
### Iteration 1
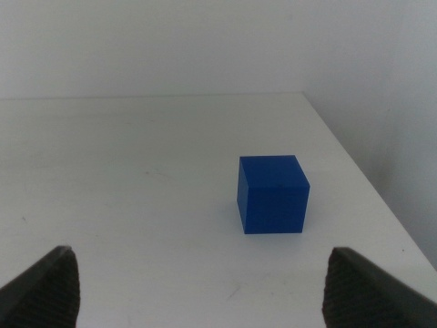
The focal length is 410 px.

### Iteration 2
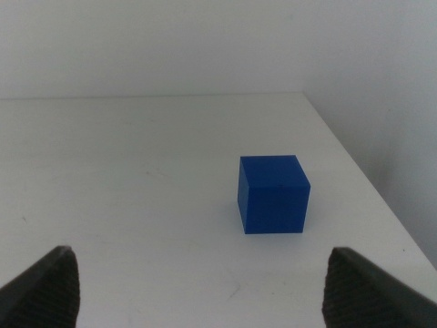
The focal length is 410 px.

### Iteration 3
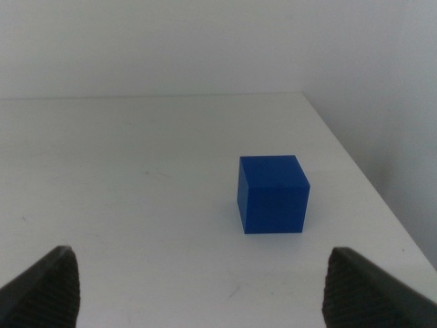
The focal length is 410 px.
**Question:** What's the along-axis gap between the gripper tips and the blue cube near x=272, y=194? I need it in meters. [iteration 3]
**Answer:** 0.212m.

